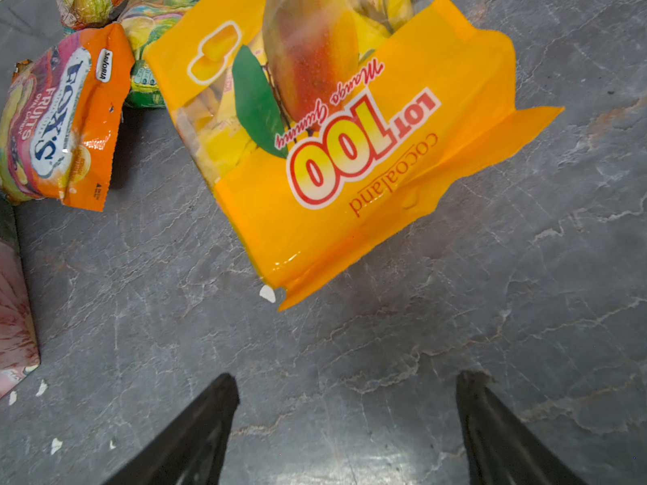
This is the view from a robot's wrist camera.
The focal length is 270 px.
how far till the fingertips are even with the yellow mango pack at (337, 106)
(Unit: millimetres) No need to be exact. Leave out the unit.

67

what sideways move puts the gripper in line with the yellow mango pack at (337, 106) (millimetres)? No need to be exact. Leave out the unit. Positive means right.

-2

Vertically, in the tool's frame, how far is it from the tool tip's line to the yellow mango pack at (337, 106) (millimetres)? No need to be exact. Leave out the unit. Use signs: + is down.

-81

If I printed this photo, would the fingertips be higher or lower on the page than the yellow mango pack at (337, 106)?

lower

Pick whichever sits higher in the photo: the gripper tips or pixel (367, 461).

the gripper tips

